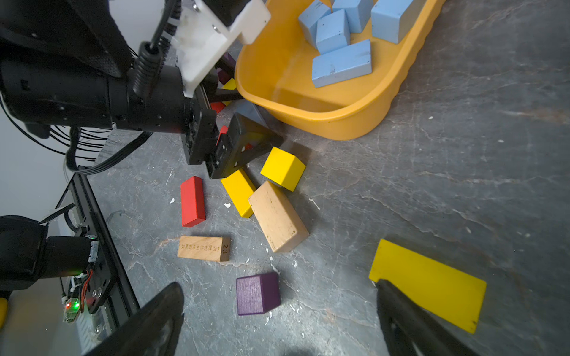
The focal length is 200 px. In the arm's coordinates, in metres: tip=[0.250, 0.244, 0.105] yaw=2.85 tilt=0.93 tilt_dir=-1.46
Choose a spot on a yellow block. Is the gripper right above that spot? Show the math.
Yellow block: at (448, 292)
Where the gripper would land: (331, 276)
Gap right in the image ≈ 0.079 m
Gap up in the image ≈ -0.005 m
Image right, in the arm's axes = (cos(yaw), sin(yaw)) = (cos(2.85), sin(2.85)) = (-0.958, 0.287)
Image up, in the arm's axes = (-sin(yaw), cos(yaw)) = (-0.287, -0.958)
Move = gap right × image right + gap up × image up = 0.079 × (-0.958, 0.287) + (-0.005) × (-0.287, -0.958) = (-0.074, 0.027) m
Goal = tip + move = (0.250, 0.244) + (-0.074, 0.027) = (0.176, 0.271) m
Length of the move = √((-0.074)² + 0.027²) = 0.079 m
Lined up (within 0.02 m)? 0.079 ≥ 0.02, so no
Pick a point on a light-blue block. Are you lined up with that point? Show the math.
Light-blue block: at (345, 63)
Where the gripper would land: (331, 276)
Gap right in the image ≈ 0.038 m
Gap up in the image ≈ 0.191 m
Image right, in the arm's axes = (cos(yaw), sin(yaw)) = (cos(2.85), sin(2.85)) = (-0.958, 0.287)
Image up, in the arm's axes = (-sin(yaw), cos(yaw)) = (-0.287, -0.958)
Move = gap right × image right + gap up × image up = 0.038 × (-0.958, 0.287) + 0.191 × (-0.287, -0.958) = (-0.091, -0.172) m
Goal = tip + move = (0.250, 0.244) + (-0.091, -0.172) = (0.159, 0.072) m
Length of the move = √((-0.091)² + (-0.172)²) = 0.195 m
Lined up (within 0.02 m)? 0.195 ≥ 0.02, so no
